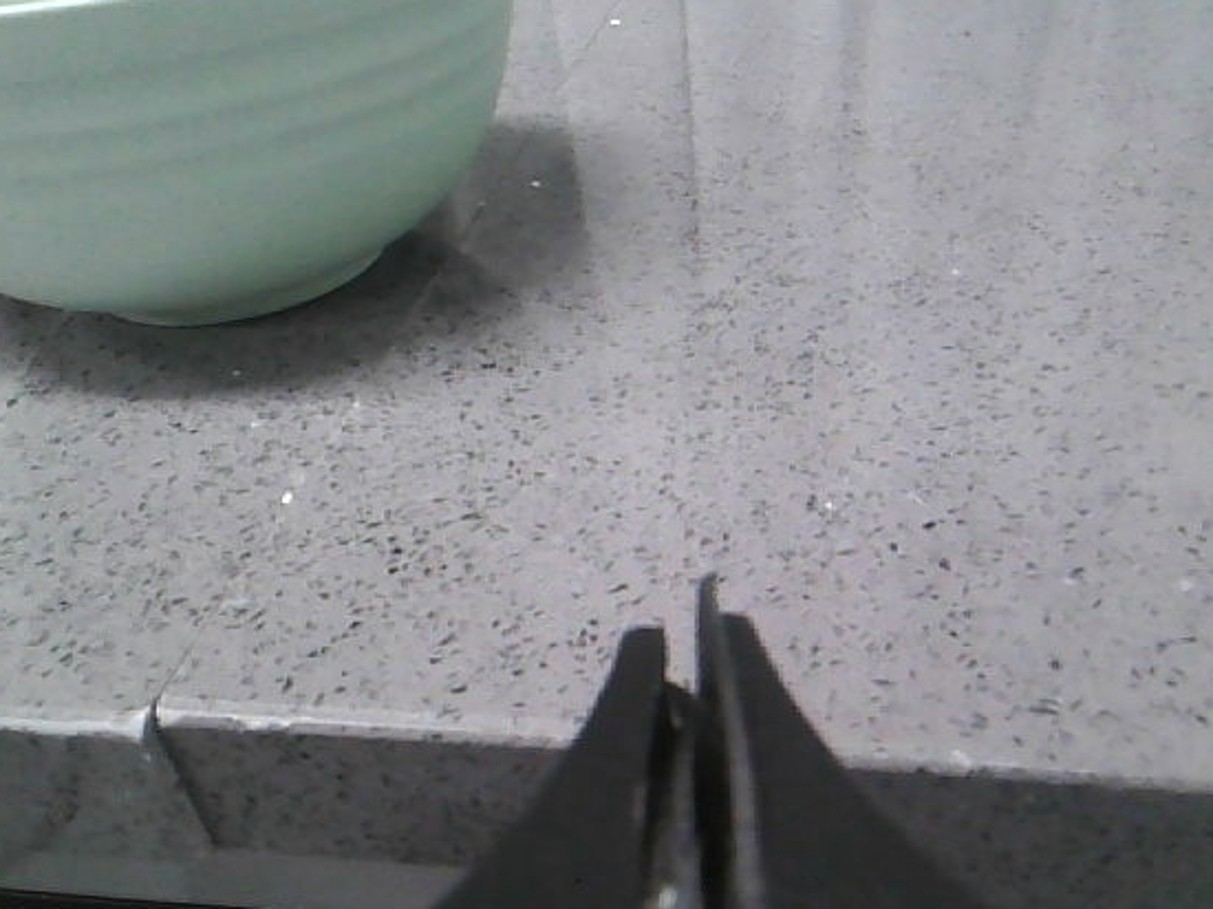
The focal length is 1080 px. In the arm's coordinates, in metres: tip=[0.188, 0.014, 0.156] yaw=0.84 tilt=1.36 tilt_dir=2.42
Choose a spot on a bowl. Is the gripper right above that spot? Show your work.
Bowl: pixel (217, 126)
Going straight down, the gripper lands: below the image
Offset right in the image ≈ -0.096 m
Offset up in the image ≈ 0.145 m
Image right, in the arm's axes = (cos(yaw), sin(yaw)) = (cos(0.84), sin(0.84)) = (0.667, 0.745)
Image up, in the arm's axes = (-sin(yaw), cos(yaw)) = (-0.745, 0.667)
Move = offset right · image right + offset up · image up = -0.096 · (0.667, 0.745) + 0.145 · (-0.745, 0.667) = (-0.172, 0.025) m
Goal = tip + move = (0.188, 0.014) + (-0.172, 0.025) = (0.016, 0.039) m
Length of the move = √((-0.172)² + 0.025²) = 0.174 m
Lined up (within 0.02 m)? 0.174 ≥ 0.02, so no
